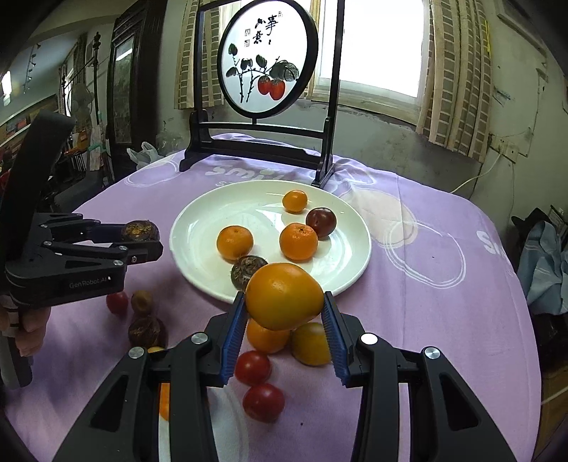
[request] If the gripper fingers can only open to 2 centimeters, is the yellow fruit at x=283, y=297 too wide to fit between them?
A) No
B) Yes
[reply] B
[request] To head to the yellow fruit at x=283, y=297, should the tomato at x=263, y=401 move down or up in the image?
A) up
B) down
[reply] A
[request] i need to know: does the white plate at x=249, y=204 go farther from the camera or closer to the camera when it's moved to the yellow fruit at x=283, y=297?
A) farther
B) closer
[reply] B
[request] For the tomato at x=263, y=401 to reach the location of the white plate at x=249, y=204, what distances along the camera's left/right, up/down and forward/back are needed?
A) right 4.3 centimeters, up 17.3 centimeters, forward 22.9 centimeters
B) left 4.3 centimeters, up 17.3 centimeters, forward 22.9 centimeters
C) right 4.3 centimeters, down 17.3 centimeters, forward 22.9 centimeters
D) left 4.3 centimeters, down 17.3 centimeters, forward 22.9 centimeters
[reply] B
